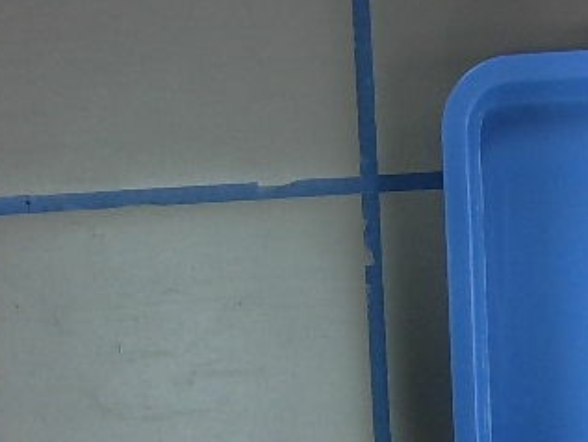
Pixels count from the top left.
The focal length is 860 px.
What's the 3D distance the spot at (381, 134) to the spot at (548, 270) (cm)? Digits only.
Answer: 12.4
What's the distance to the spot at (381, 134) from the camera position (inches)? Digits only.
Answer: 19.3
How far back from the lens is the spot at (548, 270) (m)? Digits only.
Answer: 0.489
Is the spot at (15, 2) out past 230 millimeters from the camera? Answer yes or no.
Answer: Yes
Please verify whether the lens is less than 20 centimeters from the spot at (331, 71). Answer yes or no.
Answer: No
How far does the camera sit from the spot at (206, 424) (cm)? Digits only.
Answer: 50.9
